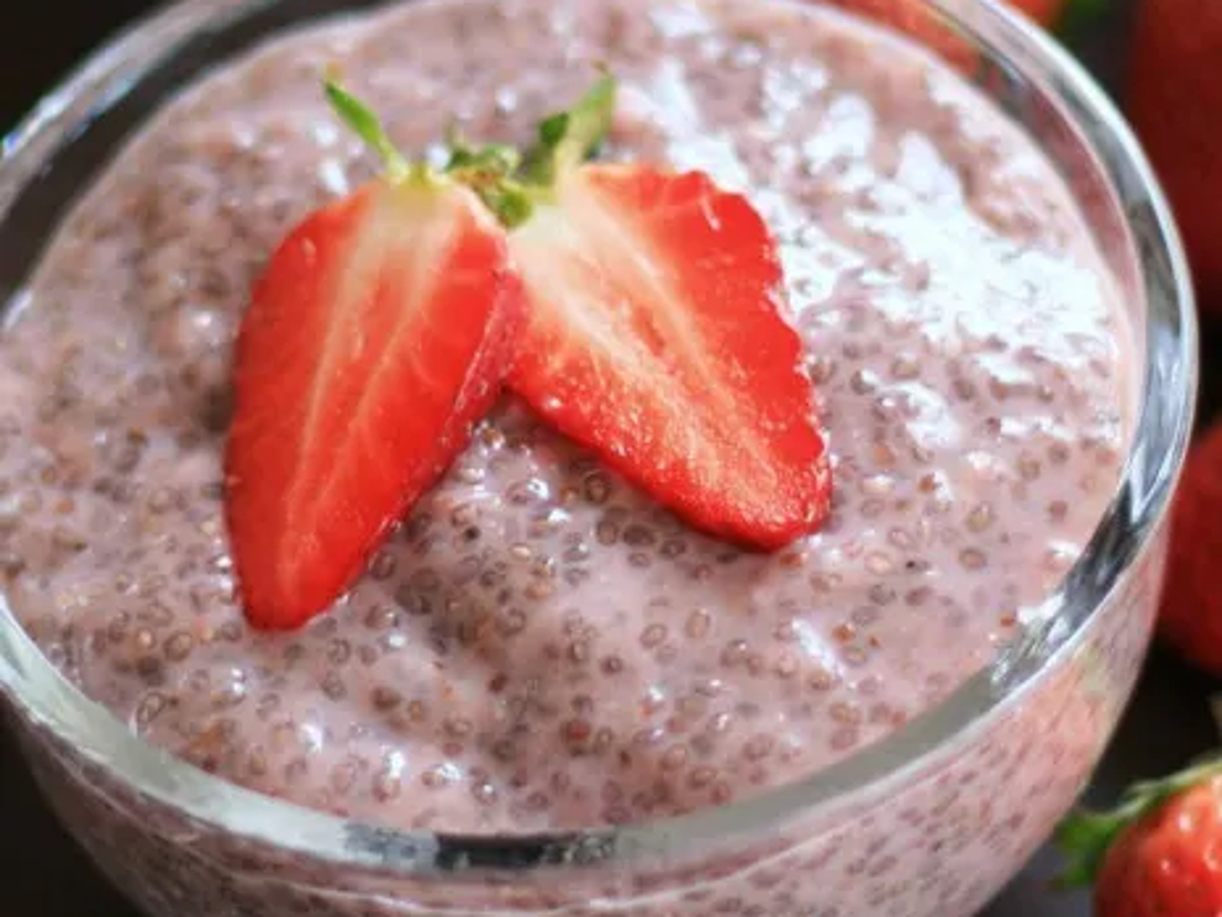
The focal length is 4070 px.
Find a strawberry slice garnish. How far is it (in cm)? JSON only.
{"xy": [359, 378], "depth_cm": 29.0}
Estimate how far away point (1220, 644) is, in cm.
33.6
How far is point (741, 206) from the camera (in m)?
0.298
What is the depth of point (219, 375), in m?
0.297
